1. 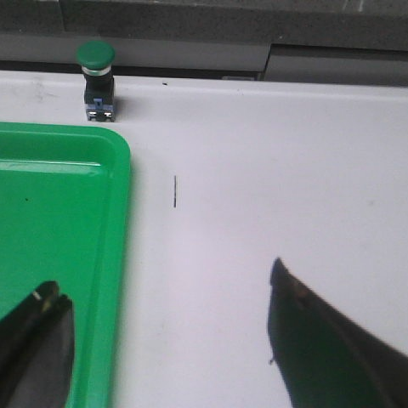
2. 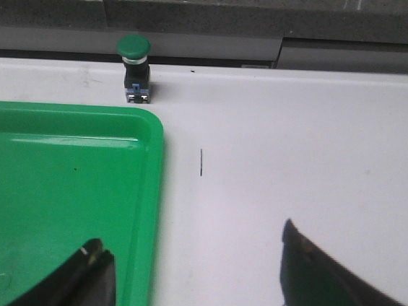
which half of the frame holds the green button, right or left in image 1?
left
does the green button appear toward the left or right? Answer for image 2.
left
